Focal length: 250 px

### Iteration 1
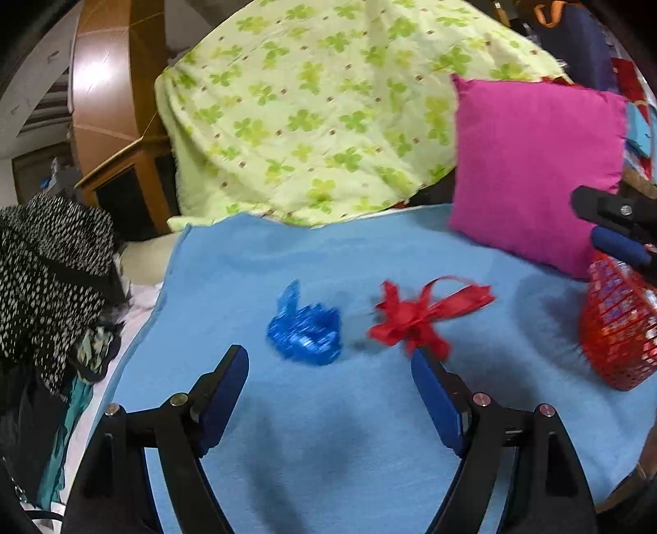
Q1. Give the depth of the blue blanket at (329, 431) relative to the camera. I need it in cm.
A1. 22.1


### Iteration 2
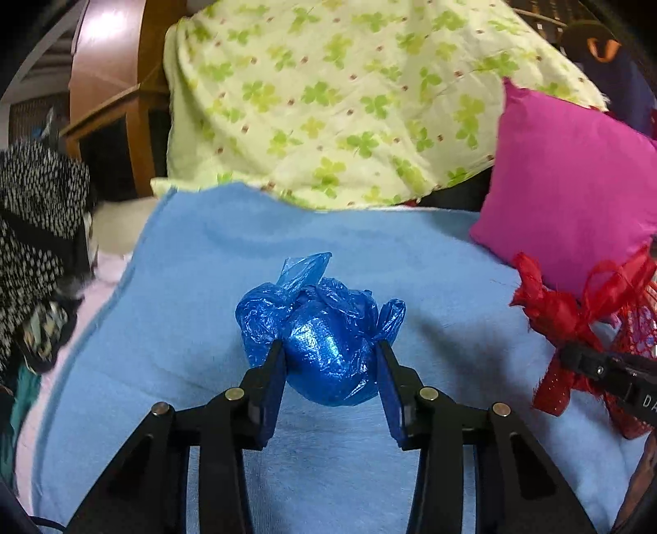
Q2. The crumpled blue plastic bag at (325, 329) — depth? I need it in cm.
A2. 11.6

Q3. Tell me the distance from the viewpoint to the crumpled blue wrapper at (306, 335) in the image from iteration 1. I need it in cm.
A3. 27.0

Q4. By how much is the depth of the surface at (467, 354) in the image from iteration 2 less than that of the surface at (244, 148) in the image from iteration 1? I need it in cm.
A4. 54.4

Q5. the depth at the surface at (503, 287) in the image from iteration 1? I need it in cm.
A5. 33.7

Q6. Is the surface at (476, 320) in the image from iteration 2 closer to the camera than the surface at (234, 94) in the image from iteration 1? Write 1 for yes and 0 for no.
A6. 1

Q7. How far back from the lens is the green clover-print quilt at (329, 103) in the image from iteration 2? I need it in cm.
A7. 68.8

